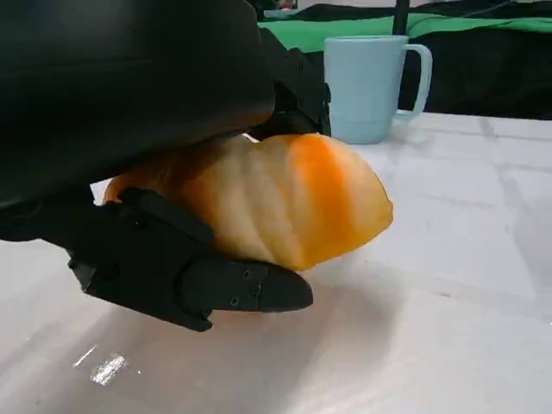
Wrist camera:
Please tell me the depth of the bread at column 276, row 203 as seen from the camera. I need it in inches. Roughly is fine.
4 inches
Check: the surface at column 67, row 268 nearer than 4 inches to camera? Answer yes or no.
No
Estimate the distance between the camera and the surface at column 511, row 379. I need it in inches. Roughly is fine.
5 inches
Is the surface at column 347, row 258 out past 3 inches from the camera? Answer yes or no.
Yes
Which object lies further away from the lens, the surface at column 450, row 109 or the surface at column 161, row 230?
The surface at column 450, row 109
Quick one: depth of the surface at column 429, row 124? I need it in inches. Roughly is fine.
17 inches
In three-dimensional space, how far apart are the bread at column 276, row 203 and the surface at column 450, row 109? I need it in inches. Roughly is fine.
24 inches
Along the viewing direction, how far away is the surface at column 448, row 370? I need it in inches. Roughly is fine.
5 inches
